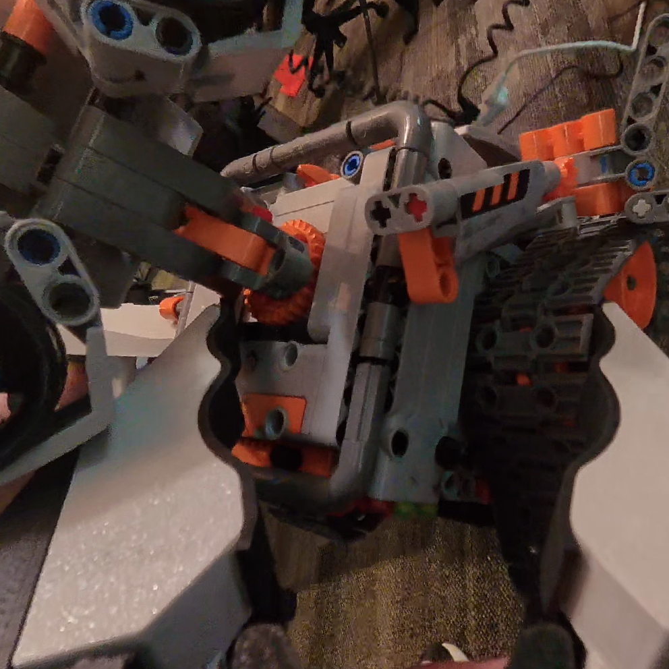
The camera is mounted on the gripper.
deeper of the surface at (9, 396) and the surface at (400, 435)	the surface at (400, 435)
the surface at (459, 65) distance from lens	172 cm
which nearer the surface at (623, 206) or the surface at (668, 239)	the surface at (623, 206)
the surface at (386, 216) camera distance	11 cm
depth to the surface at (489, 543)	82 cm
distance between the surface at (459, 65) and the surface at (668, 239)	180 cm
